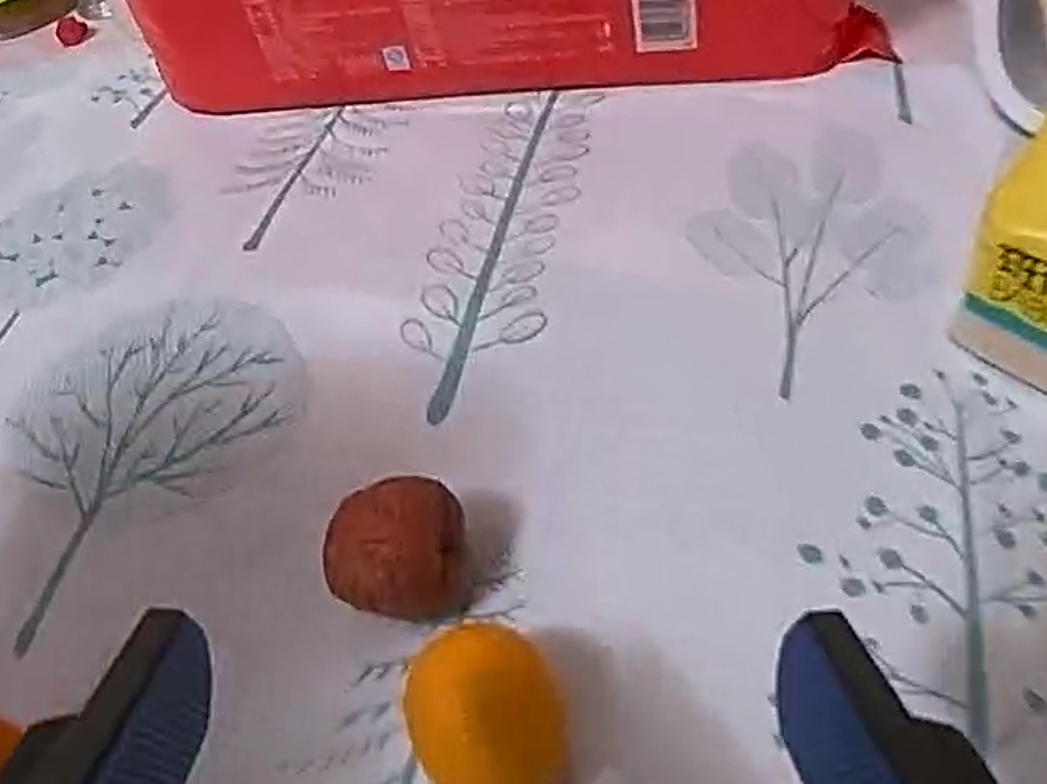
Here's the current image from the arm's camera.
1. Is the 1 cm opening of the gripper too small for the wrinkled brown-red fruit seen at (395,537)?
yep
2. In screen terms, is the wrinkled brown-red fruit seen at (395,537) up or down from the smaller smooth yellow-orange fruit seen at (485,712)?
up
